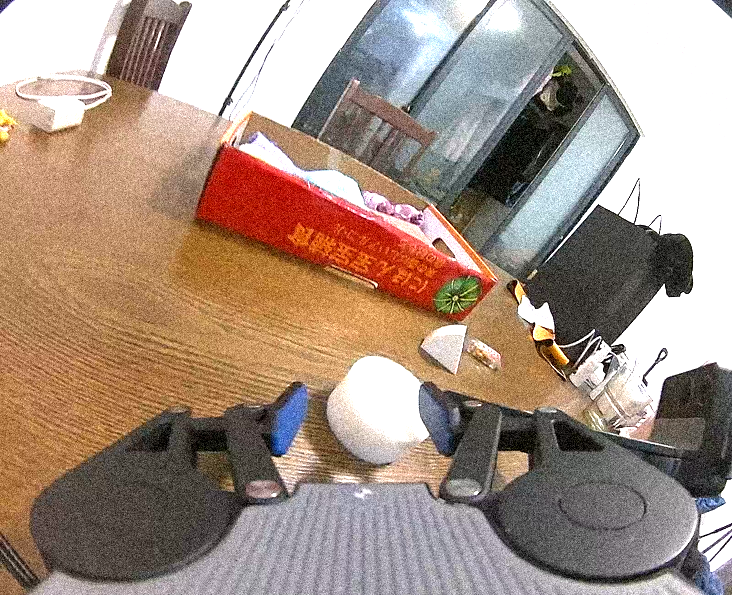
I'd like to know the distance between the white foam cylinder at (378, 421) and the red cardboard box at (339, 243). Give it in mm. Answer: I'd say 183 mm.
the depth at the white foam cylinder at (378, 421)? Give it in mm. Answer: Around 164 mm.
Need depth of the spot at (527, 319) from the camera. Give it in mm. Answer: 645 mm from the camera.
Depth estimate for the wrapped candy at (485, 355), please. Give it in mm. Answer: About 365 mm.
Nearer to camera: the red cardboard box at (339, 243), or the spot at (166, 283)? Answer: The spot at (166, 283) is closer.
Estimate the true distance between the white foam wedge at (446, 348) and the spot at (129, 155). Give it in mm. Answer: I'd say 378 mm.
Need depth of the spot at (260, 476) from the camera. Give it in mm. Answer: Depth: 61 mm.
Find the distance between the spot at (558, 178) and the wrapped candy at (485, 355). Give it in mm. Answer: The distance is about 2578 mm.
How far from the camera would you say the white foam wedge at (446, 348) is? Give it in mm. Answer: 305 mm, roughly.
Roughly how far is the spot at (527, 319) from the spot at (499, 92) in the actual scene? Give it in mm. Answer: Roughly 1981 mm in a straight line.
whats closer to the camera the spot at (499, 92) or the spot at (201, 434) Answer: The spot at (201, 434), I think.
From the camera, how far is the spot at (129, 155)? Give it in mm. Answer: About 269 mm from the camera.
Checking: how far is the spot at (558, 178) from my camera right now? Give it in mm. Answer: Looks like 2252 mm.
